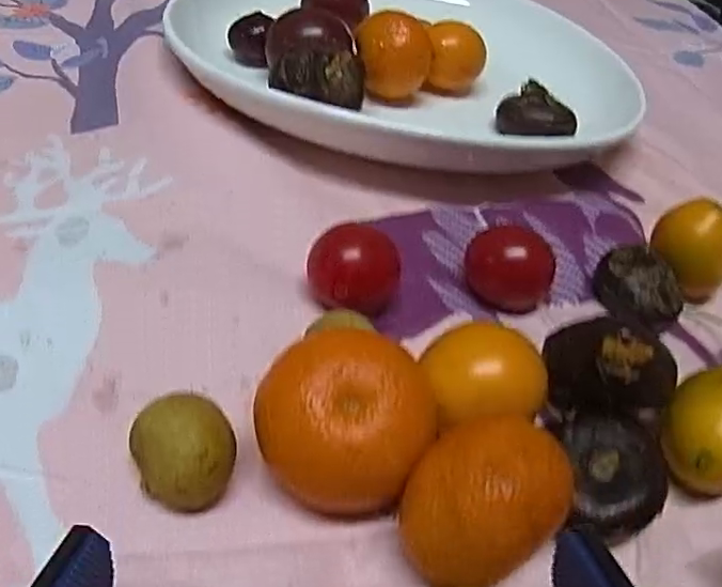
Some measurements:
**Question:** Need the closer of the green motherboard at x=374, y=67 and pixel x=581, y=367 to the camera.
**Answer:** Not in this picture.

**Question:** distance from camera to the white oval plate at x=596, y=99 in cm? Just the number.
**Answer:** 34.5

**Question:** How far off is pixel x=13, y=551 from pixel x=50, y=48 in cm? Just the number.
**Answer:** 30.2

